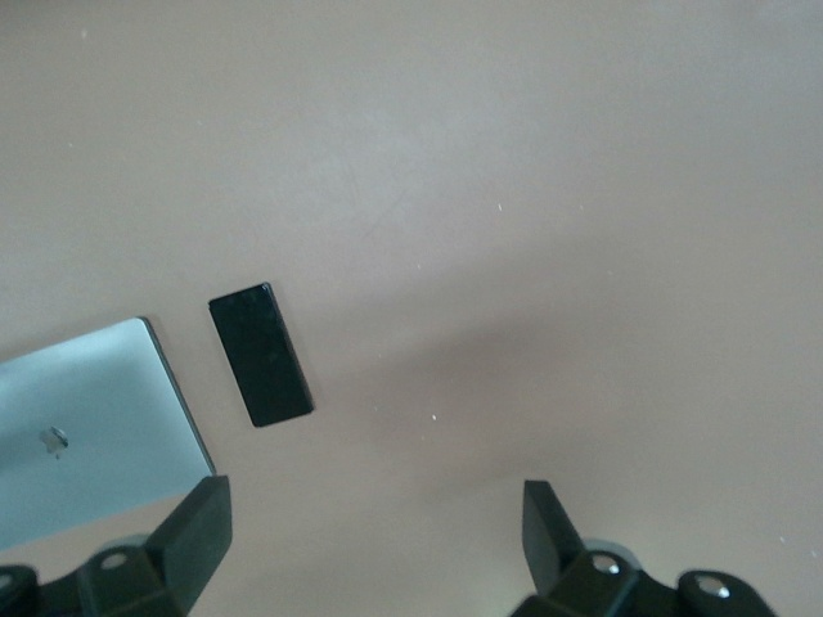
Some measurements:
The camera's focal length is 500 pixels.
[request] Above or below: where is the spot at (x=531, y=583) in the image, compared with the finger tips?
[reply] In the image, the spot at (x=531, y=583) is below the finger tips.
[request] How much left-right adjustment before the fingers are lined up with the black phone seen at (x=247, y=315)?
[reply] Should be 171 millimetres to the left.
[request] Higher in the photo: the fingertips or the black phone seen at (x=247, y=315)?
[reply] In the photo, the black phone seen at (x=247, y=315) appears higher than the fingertips.
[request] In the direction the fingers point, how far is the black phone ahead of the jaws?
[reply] Roughly 392 millimetres.
